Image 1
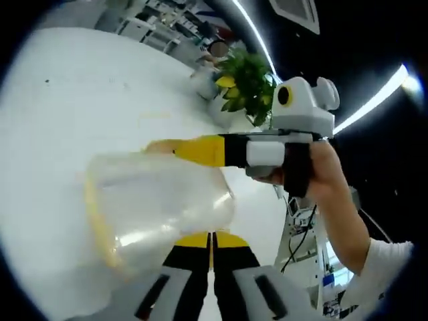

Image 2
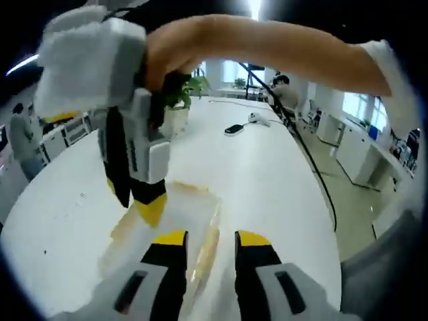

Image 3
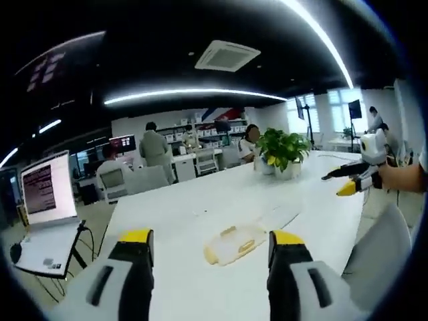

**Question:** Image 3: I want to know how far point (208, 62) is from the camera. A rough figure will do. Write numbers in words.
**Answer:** ninety-one inches

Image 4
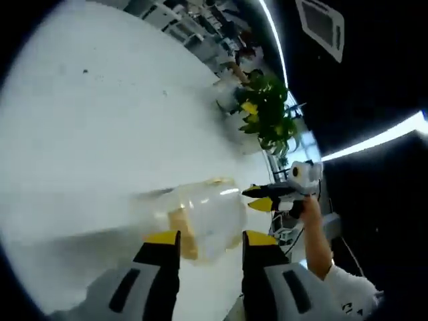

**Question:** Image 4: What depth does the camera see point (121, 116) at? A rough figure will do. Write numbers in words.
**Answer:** seven inches

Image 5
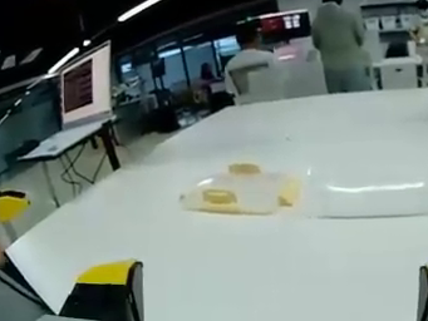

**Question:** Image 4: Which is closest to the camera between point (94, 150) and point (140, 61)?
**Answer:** point (94, 150)

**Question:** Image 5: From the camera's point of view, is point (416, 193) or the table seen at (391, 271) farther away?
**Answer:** point (416, 193)

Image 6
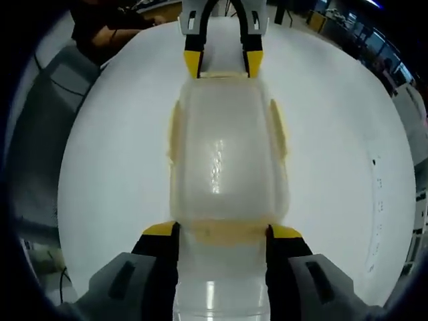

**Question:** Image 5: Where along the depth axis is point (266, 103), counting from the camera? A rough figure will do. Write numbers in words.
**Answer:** forty-nine inches

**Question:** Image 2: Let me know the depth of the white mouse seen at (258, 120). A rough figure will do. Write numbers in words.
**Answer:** twenty-seven inches

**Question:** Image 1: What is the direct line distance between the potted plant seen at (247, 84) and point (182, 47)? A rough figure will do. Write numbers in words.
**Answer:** sixty-seven inches

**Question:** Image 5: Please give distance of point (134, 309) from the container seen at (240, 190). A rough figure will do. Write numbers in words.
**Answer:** thirteen inches

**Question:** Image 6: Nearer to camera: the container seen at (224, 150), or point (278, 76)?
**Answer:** the container seen at (224, 150)

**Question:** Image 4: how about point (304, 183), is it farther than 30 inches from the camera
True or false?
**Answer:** false

